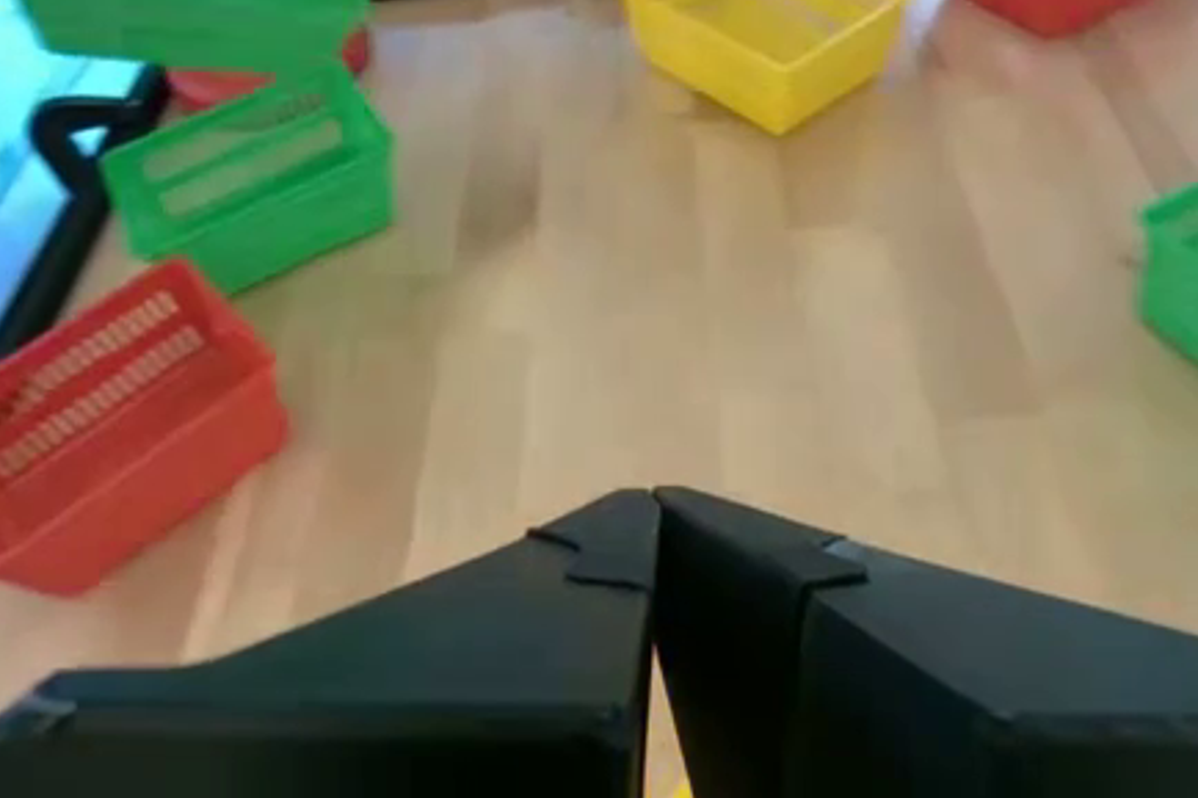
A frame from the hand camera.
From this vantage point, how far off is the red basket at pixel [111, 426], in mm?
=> 471 millimetres
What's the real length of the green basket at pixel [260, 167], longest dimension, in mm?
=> 164 millimetres
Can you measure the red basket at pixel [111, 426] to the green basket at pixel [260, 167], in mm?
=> 191 millimetres
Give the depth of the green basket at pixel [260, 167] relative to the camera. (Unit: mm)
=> 565 millimetres
